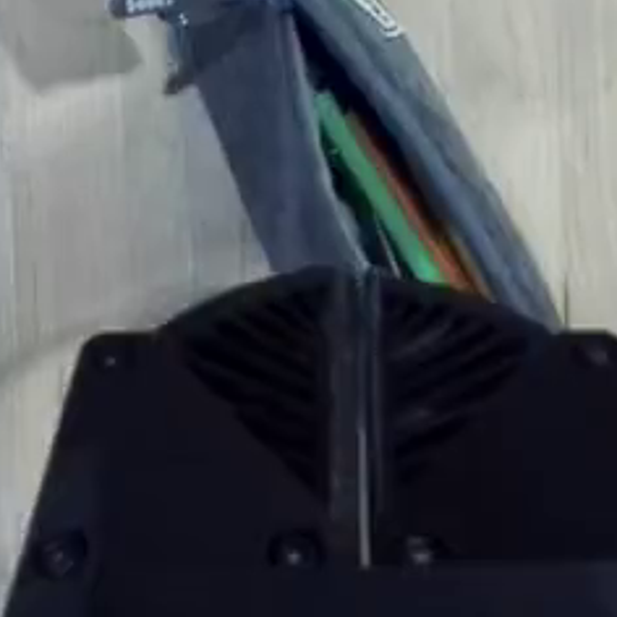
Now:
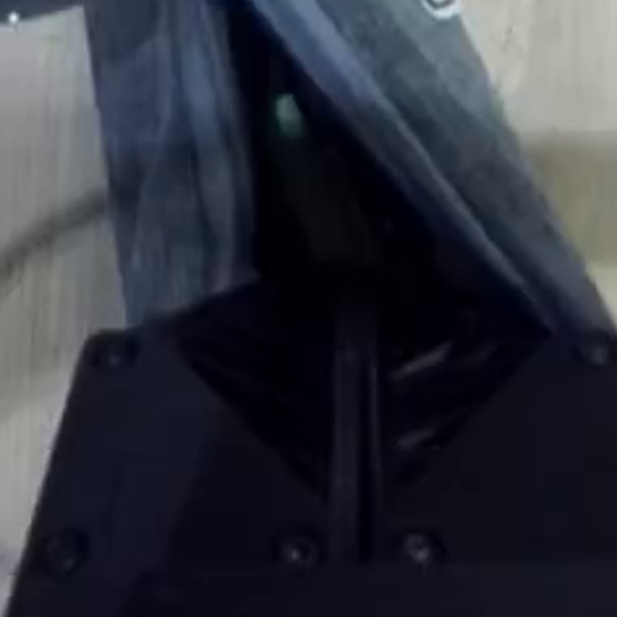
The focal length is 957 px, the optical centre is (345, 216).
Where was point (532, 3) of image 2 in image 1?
[449, 22]
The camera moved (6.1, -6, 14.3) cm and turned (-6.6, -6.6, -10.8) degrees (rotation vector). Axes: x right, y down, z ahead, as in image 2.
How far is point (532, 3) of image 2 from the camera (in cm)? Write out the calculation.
Match in image 1: (449, 22)
Lens distortion: small
Corrected for the turn = (449, 22) rotated by (6.6, 6.6, 10.8) degrees = (614, -66)
Parallax in x = 614 - 532 = 82 px
Pixels from centre = 614 - 345 = 269 px
Depth = (focal length * move right - pixels from centre * move ahead) / parallax = (957 * 6.1 - 269 * 14.3) / 82 = (5837.7 - 3846.7) / 82 = 1991 / 82 = 24.3 cm
